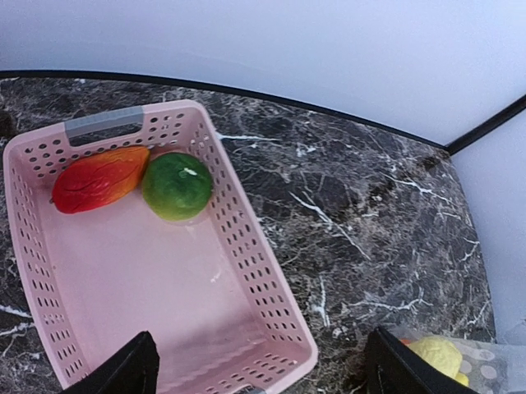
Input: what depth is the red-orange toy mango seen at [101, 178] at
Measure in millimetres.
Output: roughly 247 millimetres
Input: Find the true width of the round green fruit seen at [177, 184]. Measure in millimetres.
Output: roughly 73 millimetres
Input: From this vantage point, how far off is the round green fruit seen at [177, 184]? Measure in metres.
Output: roughly 0.269 metres
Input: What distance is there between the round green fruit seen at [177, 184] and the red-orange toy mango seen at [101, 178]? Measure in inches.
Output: roughly 3.1 inches
